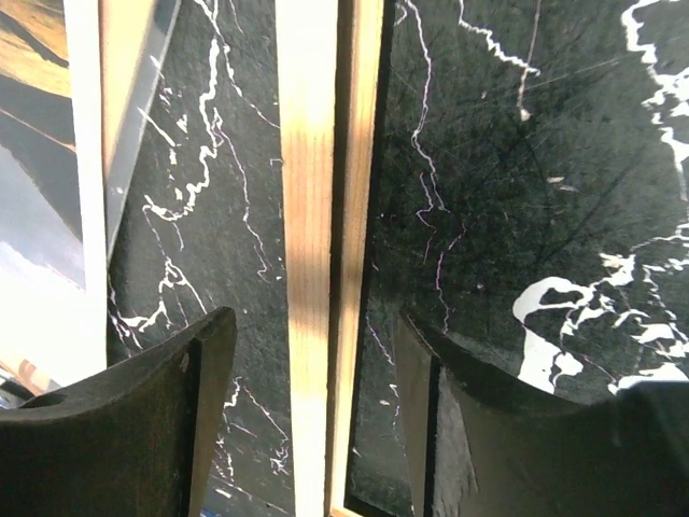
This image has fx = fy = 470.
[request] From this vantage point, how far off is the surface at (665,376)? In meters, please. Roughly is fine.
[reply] Approx. 0.13 meters
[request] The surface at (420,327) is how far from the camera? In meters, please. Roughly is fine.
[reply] Approx. 0.12 meters
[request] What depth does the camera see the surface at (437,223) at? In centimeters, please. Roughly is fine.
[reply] Approx. 13 centimeters
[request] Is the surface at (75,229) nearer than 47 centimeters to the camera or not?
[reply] Yes
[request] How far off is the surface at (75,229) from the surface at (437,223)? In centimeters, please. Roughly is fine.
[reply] Approx. 16 centimeters
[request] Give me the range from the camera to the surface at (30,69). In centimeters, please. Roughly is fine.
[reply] Approx. 16 centimeters
